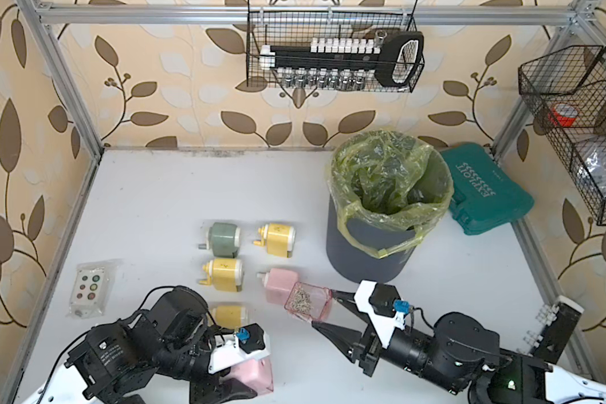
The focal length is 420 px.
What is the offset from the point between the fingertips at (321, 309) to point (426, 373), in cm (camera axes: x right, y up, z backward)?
12.6, -5.9, 8.6
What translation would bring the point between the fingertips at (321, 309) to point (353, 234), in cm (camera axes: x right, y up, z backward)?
8.1, 9.7, -16.4
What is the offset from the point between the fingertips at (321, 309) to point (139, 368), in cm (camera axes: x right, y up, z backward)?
-23.3, -3.6, 12.4
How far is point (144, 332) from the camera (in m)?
0.55
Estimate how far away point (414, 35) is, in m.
0.81
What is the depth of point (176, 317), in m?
0.54
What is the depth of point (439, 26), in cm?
97.1
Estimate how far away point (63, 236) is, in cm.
110.4
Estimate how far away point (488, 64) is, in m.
1.05
